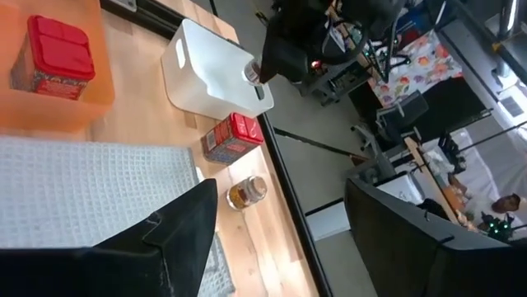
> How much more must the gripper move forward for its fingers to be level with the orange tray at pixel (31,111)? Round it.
roughly 15 cm
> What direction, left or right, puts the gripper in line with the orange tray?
left
